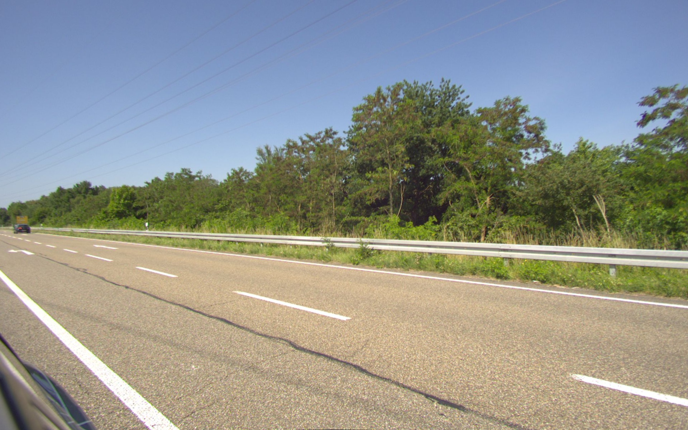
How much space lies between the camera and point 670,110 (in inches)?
460

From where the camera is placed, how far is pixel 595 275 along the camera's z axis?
707 cm

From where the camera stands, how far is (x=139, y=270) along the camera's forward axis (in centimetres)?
1061

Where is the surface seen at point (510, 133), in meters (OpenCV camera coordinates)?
(10.17, -4.60, 21.20)

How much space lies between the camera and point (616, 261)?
6850mm

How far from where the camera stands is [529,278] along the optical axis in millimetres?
7711

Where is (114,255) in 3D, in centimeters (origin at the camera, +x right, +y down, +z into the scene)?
(-1012, 182, 1615)

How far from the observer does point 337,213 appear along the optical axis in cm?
2622

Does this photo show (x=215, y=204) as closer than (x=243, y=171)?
No

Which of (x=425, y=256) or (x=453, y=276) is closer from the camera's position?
(x=453, y=276)

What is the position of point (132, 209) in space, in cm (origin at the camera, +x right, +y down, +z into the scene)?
(-2977, -68, 5166)

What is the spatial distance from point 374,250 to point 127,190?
49.6m

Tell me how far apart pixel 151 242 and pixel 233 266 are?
14.1m

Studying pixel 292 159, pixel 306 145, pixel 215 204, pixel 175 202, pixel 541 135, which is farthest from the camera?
pixel 175 202

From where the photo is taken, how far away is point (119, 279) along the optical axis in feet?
29.8

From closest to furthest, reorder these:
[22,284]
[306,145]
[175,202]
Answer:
1. [22,284]
2. [306,145]
3. [175,202]

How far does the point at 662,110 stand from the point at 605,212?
179 inches

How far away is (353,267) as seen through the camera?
1054 cm

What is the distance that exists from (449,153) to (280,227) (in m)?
13.3

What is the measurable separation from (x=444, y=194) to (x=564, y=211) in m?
7.92

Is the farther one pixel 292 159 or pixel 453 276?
pixel 292 159

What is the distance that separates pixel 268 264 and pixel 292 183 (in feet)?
77.0

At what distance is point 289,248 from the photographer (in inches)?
532
